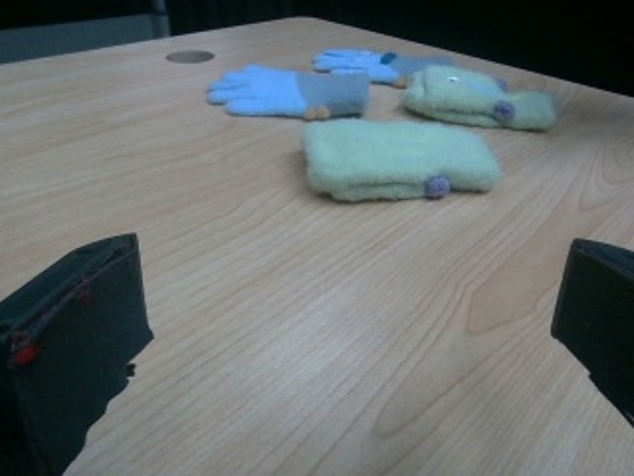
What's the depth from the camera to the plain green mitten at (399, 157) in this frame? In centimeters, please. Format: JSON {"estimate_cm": 24}
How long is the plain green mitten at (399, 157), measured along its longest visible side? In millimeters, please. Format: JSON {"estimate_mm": 107}
